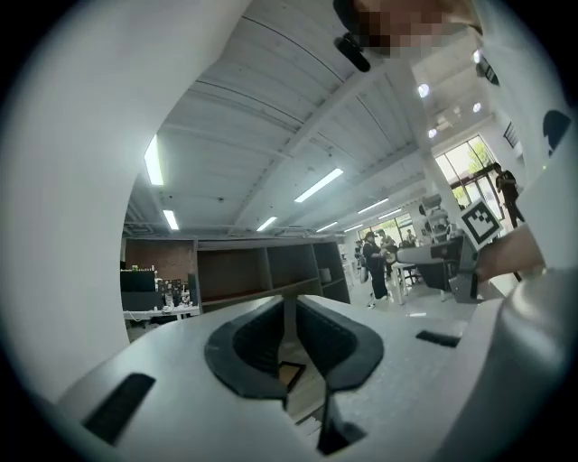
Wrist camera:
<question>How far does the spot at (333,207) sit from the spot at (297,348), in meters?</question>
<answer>4.180 m.</answer>
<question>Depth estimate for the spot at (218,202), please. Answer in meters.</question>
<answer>3.147 m.</answer>
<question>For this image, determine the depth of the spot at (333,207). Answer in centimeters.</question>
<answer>429.0 cm.</answer>
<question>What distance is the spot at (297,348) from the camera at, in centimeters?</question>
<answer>56.9 cm.</answer>
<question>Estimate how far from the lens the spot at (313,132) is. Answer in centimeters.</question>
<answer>157.5 cm.</answer>
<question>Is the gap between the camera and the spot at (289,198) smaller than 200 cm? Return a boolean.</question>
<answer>False</answer>
